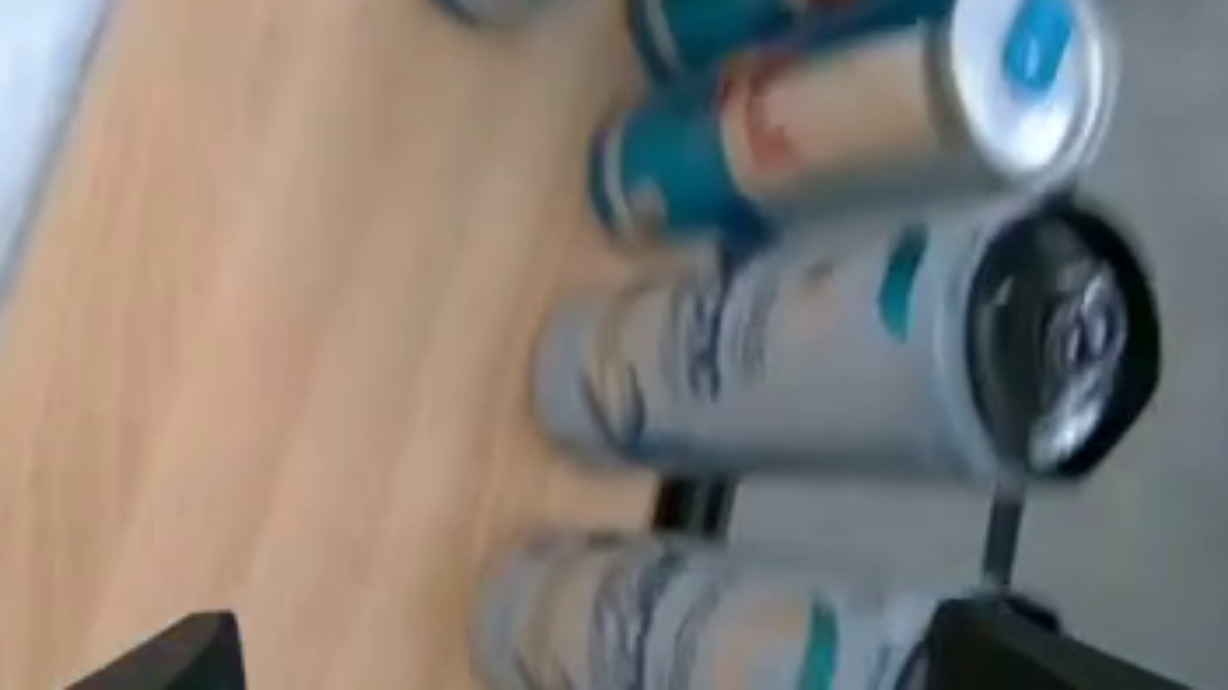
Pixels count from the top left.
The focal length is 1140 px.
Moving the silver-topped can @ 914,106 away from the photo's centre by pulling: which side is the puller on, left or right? Right
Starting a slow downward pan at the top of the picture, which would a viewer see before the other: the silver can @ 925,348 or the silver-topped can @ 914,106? The silver-topped can
